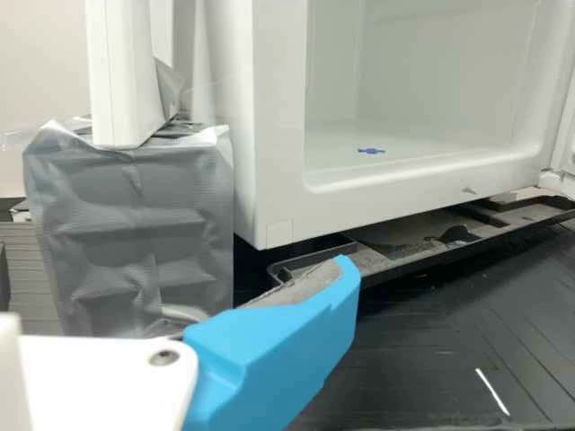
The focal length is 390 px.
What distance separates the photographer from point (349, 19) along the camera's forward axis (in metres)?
0.544

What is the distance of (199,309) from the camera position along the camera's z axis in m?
0.222

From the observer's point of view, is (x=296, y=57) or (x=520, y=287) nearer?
(x=296, y=57)

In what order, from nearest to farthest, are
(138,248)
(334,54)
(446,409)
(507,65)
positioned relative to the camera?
(446,409), (138,248), (507,65), (334,54)

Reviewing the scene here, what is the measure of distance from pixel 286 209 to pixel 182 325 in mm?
90

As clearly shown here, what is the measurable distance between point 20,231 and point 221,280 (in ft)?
0.885

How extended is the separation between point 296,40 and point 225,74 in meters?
0.046

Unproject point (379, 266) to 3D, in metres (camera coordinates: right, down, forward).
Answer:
(0.058, 0.034, 0.258)

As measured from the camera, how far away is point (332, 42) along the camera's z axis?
54.4 cm

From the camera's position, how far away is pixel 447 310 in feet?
0.805

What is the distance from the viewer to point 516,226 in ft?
1.053

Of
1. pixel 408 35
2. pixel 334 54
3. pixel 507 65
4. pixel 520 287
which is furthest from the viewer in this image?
pixel 334 54

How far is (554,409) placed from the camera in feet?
0.575

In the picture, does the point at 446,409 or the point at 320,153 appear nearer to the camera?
the point at 446,409

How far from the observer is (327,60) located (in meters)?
0.549

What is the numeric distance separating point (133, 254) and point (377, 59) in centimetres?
45.2

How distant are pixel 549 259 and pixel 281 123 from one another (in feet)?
0.788

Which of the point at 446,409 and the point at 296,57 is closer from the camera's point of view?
the point at 446,409

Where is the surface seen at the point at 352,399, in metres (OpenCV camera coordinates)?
(0.028, 0.085, 0.182)

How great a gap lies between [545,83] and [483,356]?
282mm

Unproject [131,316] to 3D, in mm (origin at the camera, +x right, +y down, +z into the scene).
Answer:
(-86, 55, 213)

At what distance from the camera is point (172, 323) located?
22.1cm

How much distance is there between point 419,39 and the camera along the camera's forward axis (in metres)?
0.480
